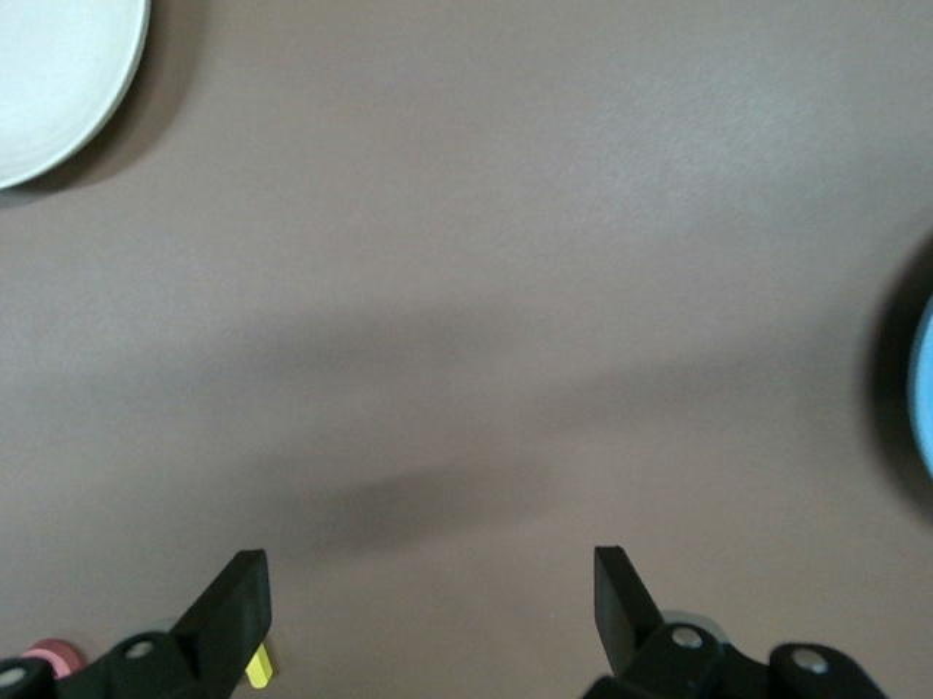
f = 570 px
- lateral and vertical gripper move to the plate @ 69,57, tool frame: 0.176 m to the left, 0.186 m up
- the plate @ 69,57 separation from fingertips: 0.284 m
